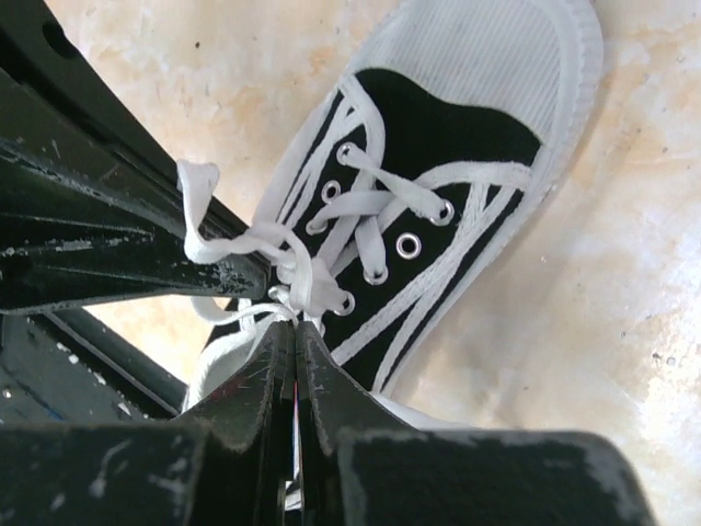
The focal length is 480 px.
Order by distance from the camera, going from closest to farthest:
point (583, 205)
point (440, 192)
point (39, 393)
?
point (440, 192) < point (583, 205) < point (39, 393)

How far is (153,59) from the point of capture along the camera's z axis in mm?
273

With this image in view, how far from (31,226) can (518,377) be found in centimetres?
19.0

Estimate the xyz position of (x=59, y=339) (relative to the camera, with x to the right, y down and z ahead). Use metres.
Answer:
(-0.231, 0.060, 0.354)

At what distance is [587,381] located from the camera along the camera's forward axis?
197 mm

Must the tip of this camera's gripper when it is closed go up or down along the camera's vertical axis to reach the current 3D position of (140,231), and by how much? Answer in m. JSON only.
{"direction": "up", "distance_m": 0.030}

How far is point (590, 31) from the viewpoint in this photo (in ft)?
0.507

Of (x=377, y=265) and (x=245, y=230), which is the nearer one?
(x=245, y=230)

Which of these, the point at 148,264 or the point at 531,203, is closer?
the point at 148,264

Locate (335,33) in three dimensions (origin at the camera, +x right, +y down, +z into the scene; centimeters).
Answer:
(-0.7, -10.8, 22.2)

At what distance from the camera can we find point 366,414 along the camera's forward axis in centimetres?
7.9

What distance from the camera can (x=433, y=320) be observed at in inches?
6.88

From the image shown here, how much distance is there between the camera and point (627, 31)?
17.6cm

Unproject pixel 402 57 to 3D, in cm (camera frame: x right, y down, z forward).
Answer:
(1.8, -7.2, 16.9)

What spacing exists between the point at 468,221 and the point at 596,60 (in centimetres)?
6.5

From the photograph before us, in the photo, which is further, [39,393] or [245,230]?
[39,393]

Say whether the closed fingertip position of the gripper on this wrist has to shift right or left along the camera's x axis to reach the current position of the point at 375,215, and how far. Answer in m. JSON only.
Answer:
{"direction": "right", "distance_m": 0.026}

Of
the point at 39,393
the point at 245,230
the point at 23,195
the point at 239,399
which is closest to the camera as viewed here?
the point at 239,399

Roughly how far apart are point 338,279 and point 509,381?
0.095 metres

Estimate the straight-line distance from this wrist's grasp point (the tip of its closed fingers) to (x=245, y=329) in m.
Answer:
0.037

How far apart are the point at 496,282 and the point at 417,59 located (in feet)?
0.316

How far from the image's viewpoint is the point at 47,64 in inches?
3.92

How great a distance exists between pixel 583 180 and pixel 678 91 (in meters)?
0.040

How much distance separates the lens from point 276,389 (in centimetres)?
9.1

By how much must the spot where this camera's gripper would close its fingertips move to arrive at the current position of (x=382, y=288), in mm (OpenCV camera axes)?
(29, -13, 17)

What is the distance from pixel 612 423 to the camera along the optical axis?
19.5 cm
